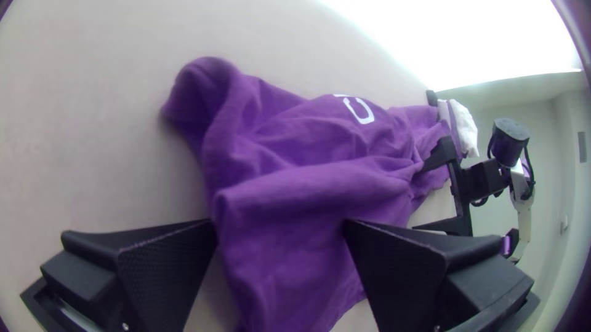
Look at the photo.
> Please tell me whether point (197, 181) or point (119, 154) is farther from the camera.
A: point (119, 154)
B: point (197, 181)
B: point (197, 181)
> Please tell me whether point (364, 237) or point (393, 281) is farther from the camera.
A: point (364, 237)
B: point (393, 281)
A: point (364, 237)
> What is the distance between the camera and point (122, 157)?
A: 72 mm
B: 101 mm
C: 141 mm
A: 72 mm
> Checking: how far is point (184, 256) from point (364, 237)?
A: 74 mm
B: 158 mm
A: 74 mm
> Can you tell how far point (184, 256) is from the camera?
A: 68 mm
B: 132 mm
A: 68 mm
